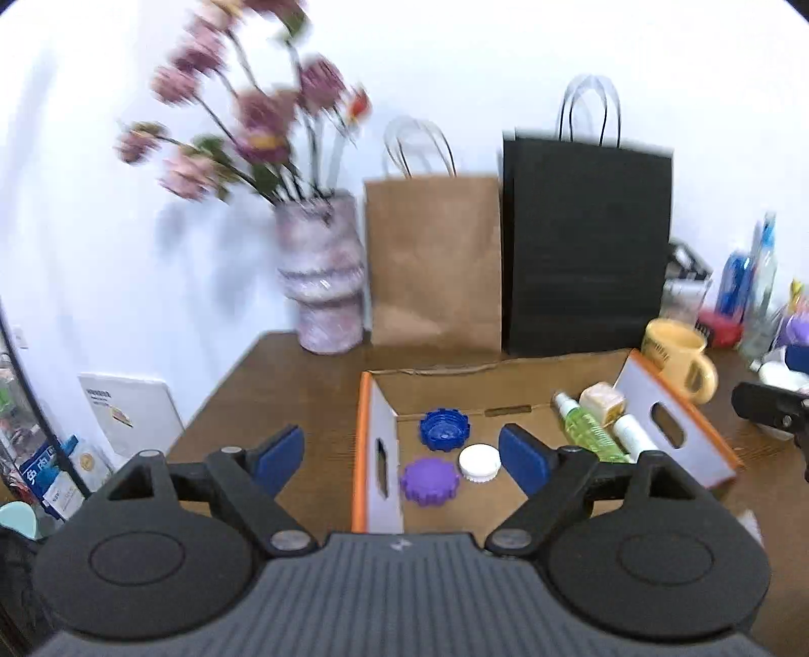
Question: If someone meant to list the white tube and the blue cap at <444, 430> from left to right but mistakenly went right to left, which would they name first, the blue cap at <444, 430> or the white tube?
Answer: the white tube

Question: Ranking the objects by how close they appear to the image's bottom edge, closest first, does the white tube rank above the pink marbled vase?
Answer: yes

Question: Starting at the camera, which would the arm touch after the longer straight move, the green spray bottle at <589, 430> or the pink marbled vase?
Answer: the pink marbled vase

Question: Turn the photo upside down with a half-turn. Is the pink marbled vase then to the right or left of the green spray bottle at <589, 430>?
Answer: right

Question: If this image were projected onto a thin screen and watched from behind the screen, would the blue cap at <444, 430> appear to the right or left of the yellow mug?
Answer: right

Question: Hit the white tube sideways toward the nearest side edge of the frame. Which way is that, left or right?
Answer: right

